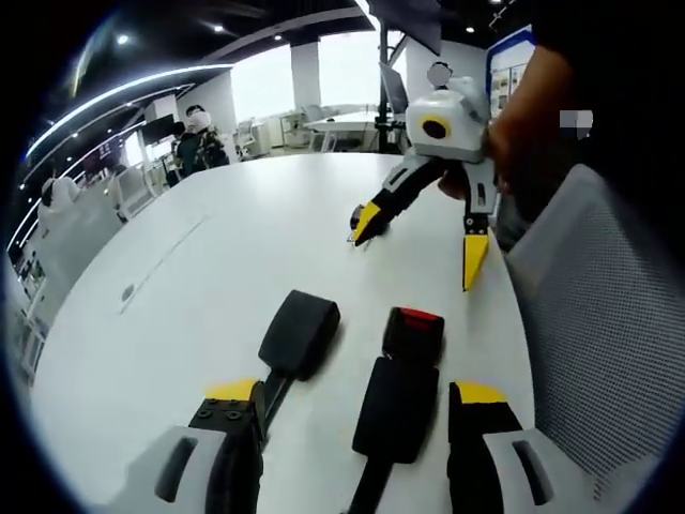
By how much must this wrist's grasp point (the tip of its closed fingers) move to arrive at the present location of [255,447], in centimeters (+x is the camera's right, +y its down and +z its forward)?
(-4.2, 1.1, -5.1)

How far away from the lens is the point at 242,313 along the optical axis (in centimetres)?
22.8

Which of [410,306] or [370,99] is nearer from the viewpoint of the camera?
[410,306]

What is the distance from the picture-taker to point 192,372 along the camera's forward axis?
172 mm

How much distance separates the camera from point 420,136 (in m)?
0.170

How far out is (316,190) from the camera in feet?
1.477

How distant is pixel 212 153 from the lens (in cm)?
211.6

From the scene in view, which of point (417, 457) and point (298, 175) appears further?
point (298, 175)

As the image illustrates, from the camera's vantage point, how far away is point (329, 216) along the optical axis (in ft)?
1.191

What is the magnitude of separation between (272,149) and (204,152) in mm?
2522

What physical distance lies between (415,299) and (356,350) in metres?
0.085

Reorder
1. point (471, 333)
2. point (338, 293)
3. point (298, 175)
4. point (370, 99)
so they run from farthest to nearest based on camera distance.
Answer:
1. point (370, 99)
2. point (298, 175)
3. point (338, 293)
4. point (471, 333)

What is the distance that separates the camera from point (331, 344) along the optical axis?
0.200 meters

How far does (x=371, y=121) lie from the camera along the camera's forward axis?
163.5 centimetres

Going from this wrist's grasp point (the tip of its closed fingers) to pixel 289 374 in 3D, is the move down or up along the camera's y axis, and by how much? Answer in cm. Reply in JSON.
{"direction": "down", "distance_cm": 2.4}

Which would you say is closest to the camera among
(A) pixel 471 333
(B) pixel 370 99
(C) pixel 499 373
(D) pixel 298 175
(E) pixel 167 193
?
(C) pixel 499 373

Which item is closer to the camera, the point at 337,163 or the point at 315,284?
the point at 315,284

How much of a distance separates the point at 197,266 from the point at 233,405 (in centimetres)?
29.5

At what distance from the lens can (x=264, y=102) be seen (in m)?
3.616

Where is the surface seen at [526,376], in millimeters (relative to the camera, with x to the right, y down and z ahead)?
(170, 102, 156)

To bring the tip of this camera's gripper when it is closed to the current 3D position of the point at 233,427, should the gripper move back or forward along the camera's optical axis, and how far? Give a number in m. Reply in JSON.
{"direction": "back", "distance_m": 0.055}

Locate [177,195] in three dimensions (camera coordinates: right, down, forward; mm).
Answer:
(-608, -268, 579)

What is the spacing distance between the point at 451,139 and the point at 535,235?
0.190m

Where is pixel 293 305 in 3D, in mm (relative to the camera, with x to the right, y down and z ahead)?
(-52, 30, 196)

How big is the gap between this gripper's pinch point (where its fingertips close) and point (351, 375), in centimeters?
6.9

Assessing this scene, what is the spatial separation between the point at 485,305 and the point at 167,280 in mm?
446

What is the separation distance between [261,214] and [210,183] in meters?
0.412
